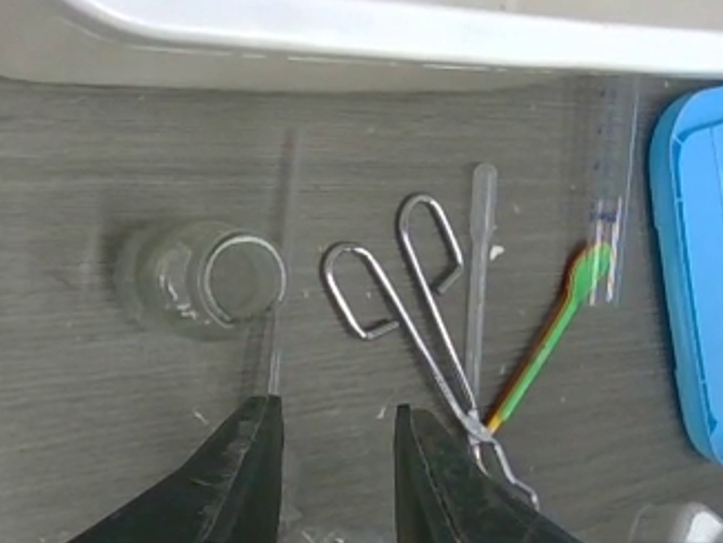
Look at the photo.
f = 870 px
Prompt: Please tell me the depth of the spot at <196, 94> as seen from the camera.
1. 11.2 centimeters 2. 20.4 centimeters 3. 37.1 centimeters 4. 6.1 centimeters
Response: 3

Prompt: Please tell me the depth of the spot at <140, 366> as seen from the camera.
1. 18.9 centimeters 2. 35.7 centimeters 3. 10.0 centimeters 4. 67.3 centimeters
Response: 2

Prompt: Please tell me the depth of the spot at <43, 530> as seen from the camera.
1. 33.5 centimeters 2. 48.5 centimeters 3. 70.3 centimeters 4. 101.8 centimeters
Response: 1

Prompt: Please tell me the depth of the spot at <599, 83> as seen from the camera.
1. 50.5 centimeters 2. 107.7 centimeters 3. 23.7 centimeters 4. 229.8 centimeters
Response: 1

